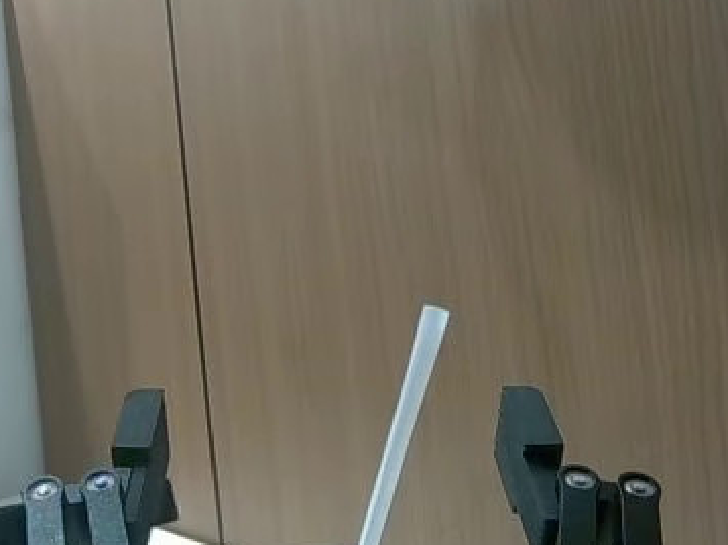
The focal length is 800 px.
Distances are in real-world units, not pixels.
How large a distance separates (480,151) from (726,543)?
0.746 ft

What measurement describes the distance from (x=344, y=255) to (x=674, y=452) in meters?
0.230

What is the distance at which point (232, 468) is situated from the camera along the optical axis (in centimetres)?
66.2

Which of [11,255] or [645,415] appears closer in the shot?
[645,415]

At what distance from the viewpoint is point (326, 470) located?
0.580 m

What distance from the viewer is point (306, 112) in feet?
1.789

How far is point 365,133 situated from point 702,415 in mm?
251

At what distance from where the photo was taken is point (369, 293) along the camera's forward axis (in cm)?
52.5

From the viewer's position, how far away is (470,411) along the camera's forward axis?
484 millimetres

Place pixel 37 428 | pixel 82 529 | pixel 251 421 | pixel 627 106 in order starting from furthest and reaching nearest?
pixel 37 428 → pixel 251 421 → pixel 627 106 → pixel 82 529

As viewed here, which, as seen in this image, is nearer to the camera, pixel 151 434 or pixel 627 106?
pixel 151 434

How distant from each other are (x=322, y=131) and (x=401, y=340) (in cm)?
14.9

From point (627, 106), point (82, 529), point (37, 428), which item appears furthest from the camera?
point (37, 428)

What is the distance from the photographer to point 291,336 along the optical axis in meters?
0.584

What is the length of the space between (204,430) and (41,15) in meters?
0.443

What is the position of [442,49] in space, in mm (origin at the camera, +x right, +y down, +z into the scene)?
(44, -128, 463)

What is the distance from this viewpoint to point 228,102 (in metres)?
0.596

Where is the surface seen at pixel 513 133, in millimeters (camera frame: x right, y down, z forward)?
(79, -75, 438)

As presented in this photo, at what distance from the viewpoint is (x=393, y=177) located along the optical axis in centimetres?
50.0

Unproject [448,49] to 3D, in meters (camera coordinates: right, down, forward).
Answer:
(0.047, -0.127, 0.460)

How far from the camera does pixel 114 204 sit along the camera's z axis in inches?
28.36

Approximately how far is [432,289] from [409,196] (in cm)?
5.8

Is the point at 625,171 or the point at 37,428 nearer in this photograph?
the point at 625,171
